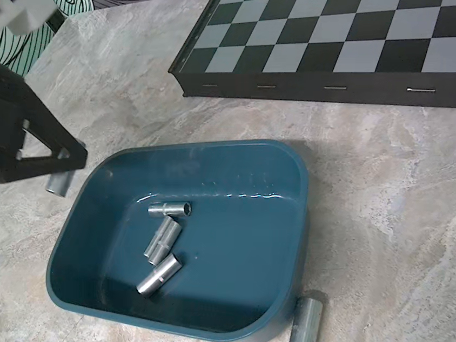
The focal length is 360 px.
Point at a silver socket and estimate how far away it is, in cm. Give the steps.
Position in the image: (168, 267)
Edge pixels: (139, 292), (177, 259)
Span in pixels = sqrt((177 - 139)^2 + (292 - 259)^2) = 50 px
True span: about 4.7 cm
Depth = focal length * true span / span in pixels = 360 * 4.7 / 50 = 33.8 cm
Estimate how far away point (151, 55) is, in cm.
54.7
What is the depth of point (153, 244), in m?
0.374
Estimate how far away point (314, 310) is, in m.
0.278
